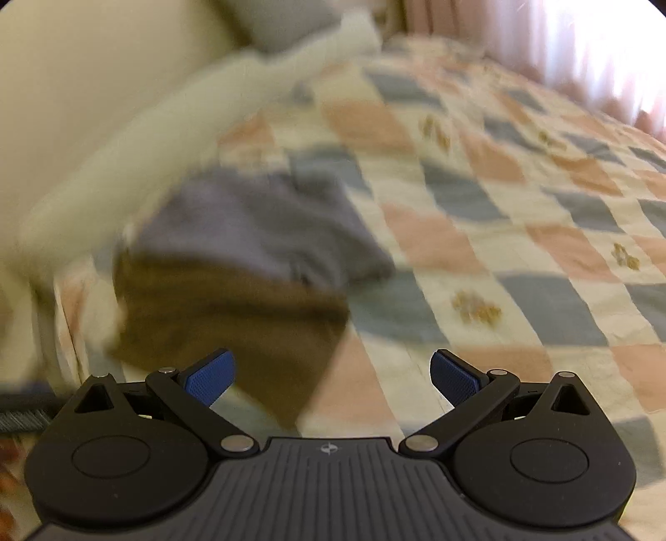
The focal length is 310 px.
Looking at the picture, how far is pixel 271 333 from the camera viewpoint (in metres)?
0.364

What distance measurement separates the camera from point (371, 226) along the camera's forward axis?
0.485 meters

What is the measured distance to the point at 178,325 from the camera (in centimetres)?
35.5

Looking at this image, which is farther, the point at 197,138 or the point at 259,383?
the point at 197,138

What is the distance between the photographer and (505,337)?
0.387m

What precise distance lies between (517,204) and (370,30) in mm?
1029

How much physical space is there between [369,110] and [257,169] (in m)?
0.257

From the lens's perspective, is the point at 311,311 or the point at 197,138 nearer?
the point at 311,311

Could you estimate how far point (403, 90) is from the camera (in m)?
0.564

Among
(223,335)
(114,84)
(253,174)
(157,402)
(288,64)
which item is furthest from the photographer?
(288,64)

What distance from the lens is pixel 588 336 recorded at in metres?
0.351

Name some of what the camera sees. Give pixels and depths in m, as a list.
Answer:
- grey pillow (287,21): 0.725 m

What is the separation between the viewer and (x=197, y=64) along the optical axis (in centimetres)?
73.7

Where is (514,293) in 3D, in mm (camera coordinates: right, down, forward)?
(279, 17, 418)

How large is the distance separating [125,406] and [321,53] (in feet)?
3.769

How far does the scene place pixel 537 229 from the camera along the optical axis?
0.471 metres

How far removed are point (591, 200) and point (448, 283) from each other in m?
0.413

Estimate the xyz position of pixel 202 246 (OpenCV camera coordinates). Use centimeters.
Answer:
(-16.5, -4.6, 37.4)
